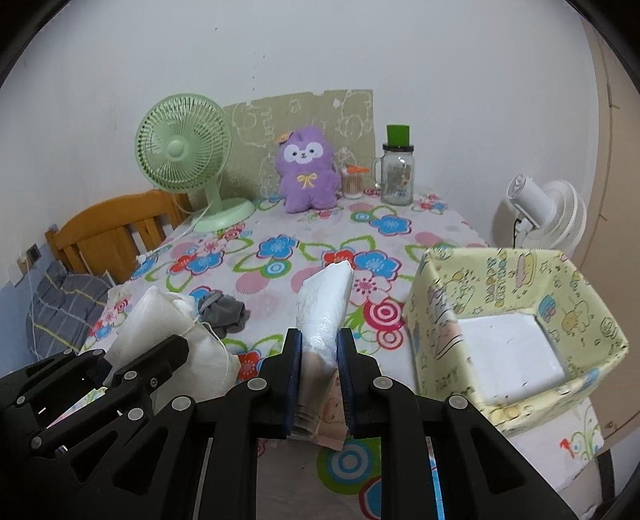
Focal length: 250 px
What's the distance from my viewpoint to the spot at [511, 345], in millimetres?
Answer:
202
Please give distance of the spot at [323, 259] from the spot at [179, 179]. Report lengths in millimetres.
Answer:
338
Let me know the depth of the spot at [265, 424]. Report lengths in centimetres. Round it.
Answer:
6
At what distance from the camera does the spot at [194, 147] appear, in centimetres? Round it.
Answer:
38
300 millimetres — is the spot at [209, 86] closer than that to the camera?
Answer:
no
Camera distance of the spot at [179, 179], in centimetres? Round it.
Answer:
42
